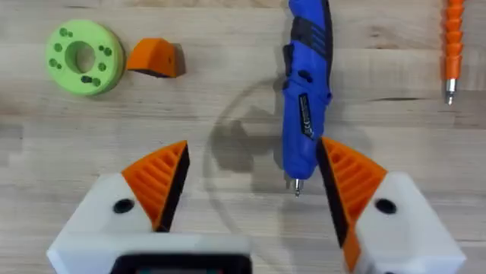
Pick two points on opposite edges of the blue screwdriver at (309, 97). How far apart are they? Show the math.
True size ≈ 5.3 cm
Endpoints: (284, 97), (330, 98)
Apparent size = √((330 - 284)² + (98 - 97)²) = 46 px
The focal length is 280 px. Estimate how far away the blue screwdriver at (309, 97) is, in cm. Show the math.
Distance from the camera = focal length · true size / apparent size = 280 · 5.3 / 46 = 32.3 cm
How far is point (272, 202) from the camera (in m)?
0.356
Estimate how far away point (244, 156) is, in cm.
35.3
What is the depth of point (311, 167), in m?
0.309
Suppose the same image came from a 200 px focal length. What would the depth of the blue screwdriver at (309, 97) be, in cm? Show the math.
Distance from the camera = focal length · true size / apparent size = 200 · 5.3 / 46 = 23.0 cm
